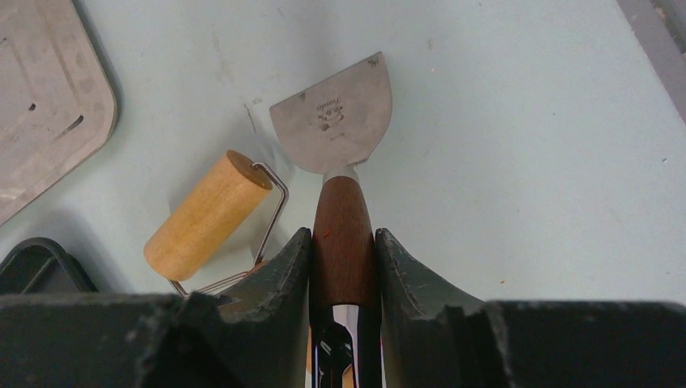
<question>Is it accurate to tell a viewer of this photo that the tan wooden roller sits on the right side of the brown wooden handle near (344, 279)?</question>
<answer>no</answer>
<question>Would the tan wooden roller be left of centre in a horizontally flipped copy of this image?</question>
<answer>no</answer>
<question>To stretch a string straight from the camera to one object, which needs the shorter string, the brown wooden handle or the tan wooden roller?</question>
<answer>the brown wooden handle</answer>
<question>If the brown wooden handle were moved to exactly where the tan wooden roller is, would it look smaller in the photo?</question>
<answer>yes</answer>
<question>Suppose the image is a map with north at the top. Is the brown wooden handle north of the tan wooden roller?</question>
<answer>no</answer>
